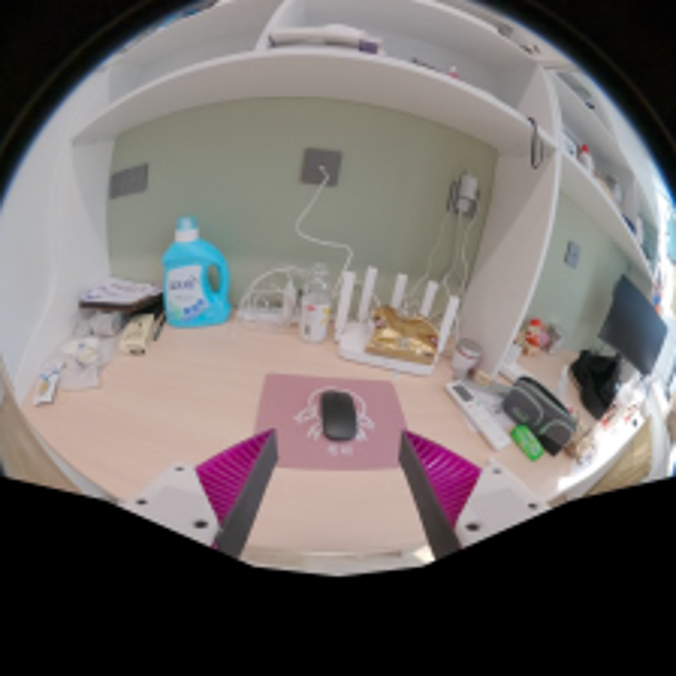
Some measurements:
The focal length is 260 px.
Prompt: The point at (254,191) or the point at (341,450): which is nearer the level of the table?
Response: The point at (341,450)

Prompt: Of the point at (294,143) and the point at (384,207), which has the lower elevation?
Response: The point at (384,207)

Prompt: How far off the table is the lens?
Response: 351 mm

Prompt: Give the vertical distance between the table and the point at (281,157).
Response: 426 mm

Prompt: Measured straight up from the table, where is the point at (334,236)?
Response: 234 mm

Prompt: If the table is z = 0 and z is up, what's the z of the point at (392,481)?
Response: 0 mm

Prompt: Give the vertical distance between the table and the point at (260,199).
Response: 312 mm

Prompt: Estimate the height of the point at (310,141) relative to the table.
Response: 475 mm

